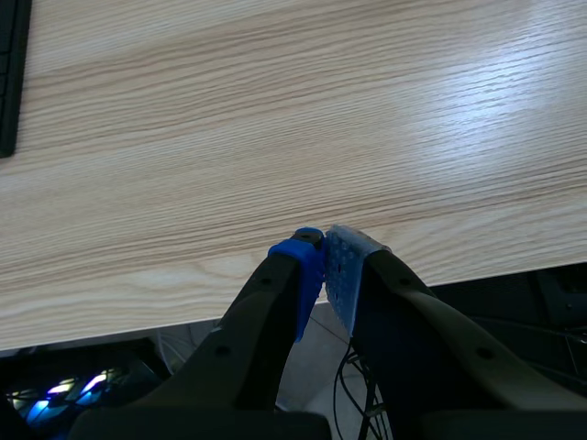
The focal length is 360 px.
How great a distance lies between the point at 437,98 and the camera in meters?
0.21

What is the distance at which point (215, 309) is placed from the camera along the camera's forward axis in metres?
0.21

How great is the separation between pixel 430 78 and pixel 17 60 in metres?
0.30

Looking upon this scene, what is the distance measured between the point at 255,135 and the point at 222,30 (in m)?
0.09

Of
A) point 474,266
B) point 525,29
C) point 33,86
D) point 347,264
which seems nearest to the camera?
point 347,264

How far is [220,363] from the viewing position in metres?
0.06

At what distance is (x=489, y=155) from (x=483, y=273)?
0.07m

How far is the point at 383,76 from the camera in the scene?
222 millimetres

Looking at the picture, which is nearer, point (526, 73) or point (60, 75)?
point (526, 73)

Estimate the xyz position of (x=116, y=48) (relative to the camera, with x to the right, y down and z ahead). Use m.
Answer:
(-0.134, -0.134, 0.266)

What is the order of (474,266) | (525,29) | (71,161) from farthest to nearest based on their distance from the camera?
(71,161)
(525,29)
(474,266)

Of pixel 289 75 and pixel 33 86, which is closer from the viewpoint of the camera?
pixel 289 75

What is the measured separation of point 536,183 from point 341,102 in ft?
0.39

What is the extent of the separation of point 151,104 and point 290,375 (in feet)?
2.72

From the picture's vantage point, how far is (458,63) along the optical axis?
0.21 metres

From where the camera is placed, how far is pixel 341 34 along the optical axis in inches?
9.23

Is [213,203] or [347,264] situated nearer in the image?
[347,264]

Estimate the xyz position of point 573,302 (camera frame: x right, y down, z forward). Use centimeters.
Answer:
(28.8, 7.7, 37.0)

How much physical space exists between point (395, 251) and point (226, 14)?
20.4 cm

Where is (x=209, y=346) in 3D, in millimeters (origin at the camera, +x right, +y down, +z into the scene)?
(-16, 22, 66)

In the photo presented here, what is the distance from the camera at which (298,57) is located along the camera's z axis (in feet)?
0.78

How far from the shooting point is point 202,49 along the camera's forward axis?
0.25m

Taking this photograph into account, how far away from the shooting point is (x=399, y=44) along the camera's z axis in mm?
225
